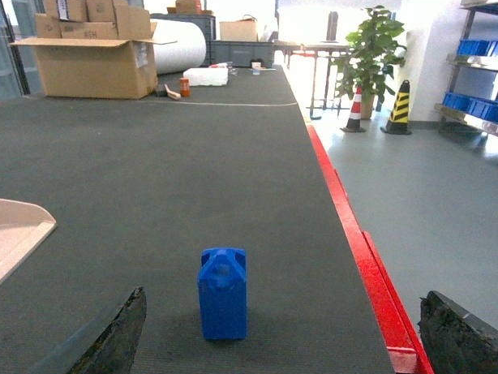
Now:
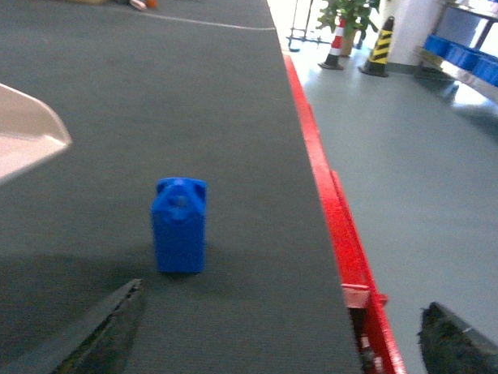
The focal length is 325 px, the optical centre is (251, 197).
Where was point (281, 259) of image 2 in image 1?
[322, 322]
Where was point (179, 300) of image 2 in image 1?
[225, 367]
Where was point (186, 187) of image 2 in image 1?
[228, 255]
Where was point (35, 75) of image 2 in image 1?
[90, 163]
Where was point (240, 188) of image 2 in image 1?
[276, 254]
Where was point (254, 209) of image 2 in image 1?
[291, 274]
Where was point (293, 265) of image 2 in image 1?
[334, 329]
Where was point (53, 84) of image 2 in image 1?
[104, 170]
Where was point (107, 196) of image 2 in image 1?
[154, 268]
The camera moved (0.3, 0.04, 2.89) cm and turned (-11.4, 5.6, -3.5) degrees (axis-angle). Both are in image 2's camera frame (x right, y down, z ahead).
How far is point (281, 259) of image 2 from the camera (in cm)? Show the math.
In image 1: (322, 322)
Lens distortion: small
Corrected for the turn = (322, 322) rotated by (11.4, -5.6, 3.5) degrees = (281, 254)
Parallax in y = 254 - 259 = -5 px, too small to triangulate
Depth by eye ≈ 34.6 cm
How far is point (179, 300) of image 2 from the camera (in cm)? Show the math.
In image 1: (225, 367)
Lens distortion: small
Corrected for the turn = (225, 367) rotated by (11.4, -5.6, 3.5) degrees = (188, 291)
Parallax in x = 188 - 179 = 9 px, too small to triangulate
Depth by eye ≈ 29.3 cm
